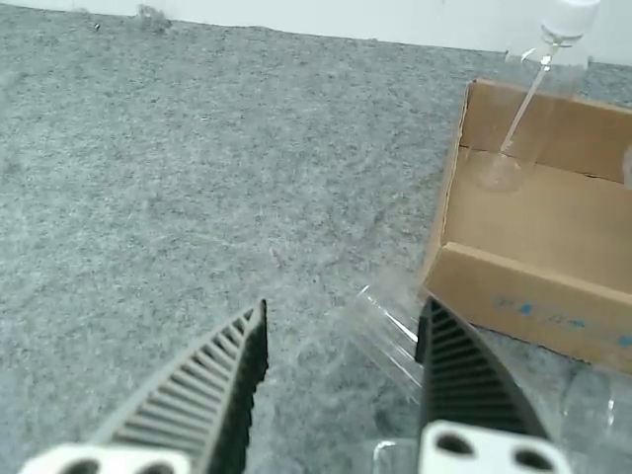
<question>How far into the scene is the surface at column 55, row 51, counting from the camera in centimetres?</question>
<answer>44.3 cm.</answer>
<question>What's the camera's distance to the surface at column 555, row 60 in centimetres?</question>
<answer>27.0 cm.</answer>
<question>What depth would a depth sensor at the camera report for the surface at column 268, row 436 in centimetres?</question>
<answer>21.6 cm.</answer>
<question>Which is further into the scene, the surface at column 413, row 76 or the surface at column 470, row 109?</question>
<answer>The surface at column 413, row 76.</answer>
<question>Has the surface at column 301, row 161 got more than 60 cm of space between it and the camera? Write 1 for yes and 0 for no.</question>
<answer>0</answer>
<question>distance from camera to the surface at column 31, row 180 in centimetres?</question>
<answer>33.3 cm.</answer>
